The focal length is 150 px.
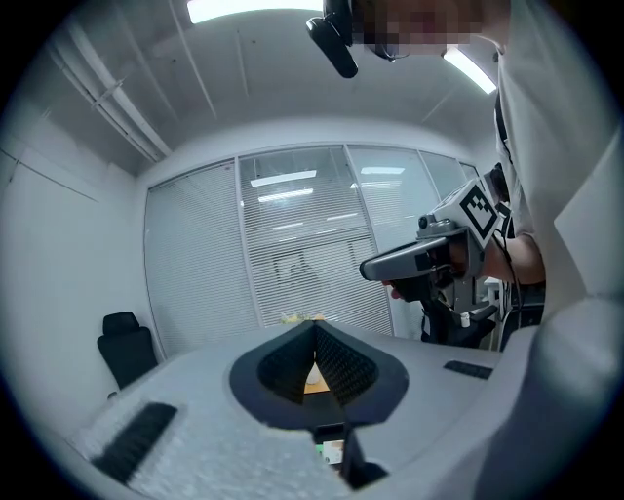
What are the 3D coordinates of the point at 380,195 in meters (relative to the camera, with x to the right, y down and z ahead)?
(0.622, -0.498, 1.215)

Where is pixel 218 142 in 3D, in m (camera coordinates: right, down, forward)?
(-0.880, -1.031, 1.068)

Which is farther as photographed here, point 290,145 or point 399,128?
point 399,128

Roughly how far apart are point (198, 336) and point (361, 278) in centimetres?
141.9

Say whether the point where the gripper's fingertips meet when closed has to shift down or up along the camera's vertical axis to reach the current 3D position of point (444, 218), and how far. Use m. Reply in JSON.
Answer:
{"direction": "up", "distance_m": 0.097}

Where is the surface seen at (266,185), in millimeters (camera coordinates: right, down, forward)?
(-371, -541, 1121)

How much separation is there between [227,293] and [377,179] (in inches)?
63.57

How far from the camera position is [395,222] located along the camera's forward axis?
120.7 cm

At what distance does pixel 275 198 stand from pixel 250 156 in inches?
19.08

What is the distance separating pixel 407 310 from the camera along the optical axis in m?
1.147

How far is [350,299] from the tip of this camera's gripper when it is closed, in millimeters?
1091

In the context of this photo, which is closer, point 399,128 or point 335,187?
point 335,187

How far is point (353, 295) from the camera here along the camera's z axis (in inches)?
43.83

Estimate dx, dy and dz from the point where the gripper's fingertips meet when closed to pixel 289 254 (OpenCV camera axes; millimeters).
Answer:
(-179, -27, 980)

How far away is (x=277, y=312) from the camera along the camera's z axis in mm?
1036

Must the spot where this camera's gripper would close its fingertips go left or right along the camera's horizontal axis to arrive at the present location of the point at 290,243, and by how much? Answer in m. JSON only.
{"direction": "left", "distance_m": 0.173}

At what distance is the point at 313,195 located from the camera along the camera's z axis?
1156 mm

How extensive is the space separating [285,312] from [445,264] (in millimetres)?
1072

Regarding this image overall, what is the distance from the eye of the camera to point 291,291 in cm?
106.4

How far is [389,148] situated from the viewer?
1.291m

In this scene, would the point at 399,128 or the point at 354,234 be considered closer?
the point at 354,234

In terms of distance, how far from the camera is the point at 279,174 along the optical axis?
44.94 inches

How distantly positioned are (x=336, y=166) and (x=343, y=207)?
1.323ft

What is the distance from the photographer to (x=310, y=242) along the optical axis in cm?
111.6

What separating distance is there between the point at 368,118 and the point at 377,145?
1.463ft
